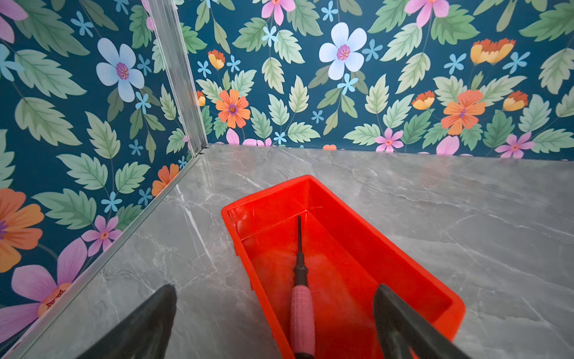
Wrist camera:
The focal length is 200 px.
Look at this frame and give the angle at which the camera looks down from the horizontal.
approx. 35°
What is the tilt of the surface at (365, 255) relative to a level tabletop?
approx. 87°
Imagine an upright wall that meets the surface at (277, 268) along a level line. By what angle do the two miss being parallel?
approx. 89°
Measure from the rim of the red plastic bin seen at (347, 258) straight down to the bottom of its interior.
approx. 0.06 m
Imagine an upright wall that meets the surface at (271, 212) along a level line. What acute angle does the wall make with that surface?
approx. 2°
